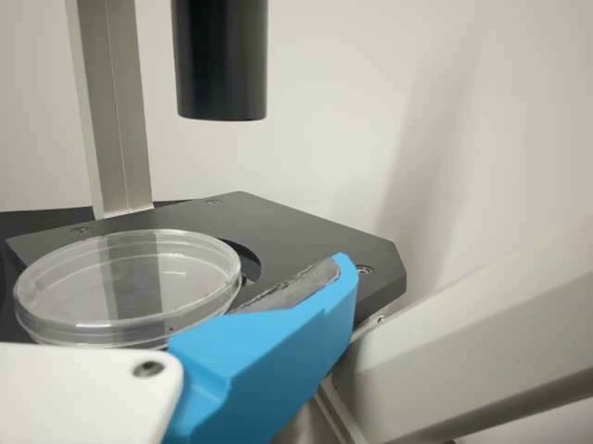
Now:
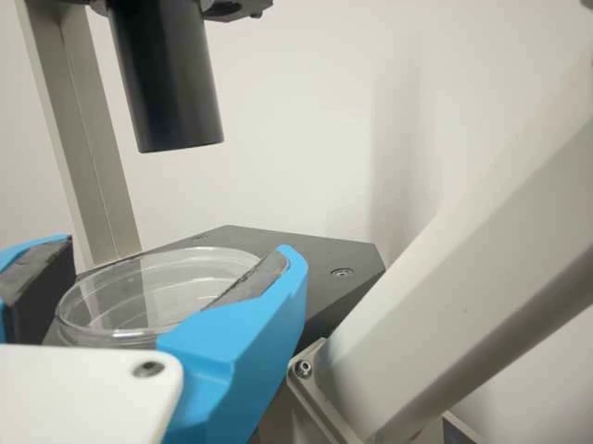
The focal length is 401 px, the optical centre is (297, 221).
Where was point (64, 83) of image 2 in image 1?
[104, 78]
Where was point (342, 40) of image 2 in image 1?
[373, 78]
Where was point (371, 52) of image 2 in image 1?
[399, 95]
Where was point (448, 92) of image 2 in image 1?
[468, 147]
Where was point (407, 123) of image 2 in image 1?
[423, 168]
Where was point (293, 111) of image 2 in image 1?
[312, 134]
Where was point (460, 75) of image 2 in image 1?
[482, 134]
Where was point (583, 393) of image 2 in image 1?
out of view
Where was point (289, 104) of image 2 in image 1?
[310, 128]
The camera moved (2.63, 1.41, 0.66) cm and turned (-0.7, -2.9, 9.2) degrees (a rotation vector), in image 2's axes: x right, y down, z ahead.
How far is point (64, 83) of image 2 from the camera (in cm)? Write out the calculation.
Match in image 1: (104, 78)
Lens distortion: small
Without the rotation = (104, 78) rotated by (0.7, 2.9, -9.2) degrees = (108, 106)
Parallax in x = 108 - 64 = 44 px
Pixels from centre = 108 - 297 = -189 px
Depth = (focal length * move right - pixels from centre * move ahead) / parallax = (401 * 2.63 - (-189) * 0.66) / 44 = (1054.63 - (-124.74)) / 44 = 1179.37 / 44 = 26.8 cm
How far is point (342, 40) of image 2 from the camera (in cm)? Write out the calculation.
Match in image 1: (373, 78)
Lens distortion: small
Without the rotation = (373, 78) rotated by (0.7, 2.9, -9.2) degrees = (370, 59)
Parallax in x = 370 - 342 = 28 px
Pixels from centre = 370 - 297 = 73 px
Depth = (focal length * move right - pixels from centre * move ahead) / parallax = (401 * 2.63 - 73 * 0.66) / 28 = (1054.63 - 48.18) / 28 = 1006.45 / 28 = 35.9 cm
